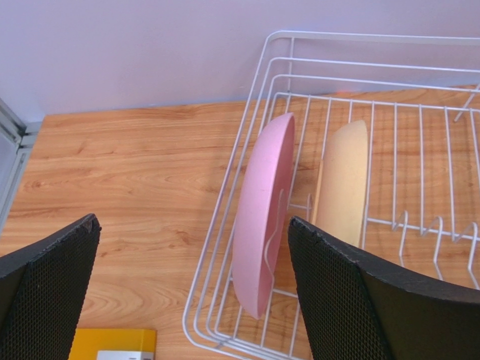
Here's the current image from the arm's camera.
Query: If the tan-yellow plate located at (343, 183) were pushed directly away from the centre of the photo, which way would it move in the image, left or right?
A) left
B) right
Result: B)
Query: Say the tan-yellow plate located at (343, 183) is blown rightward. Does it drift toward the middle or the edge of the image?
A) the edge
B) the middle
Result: A)
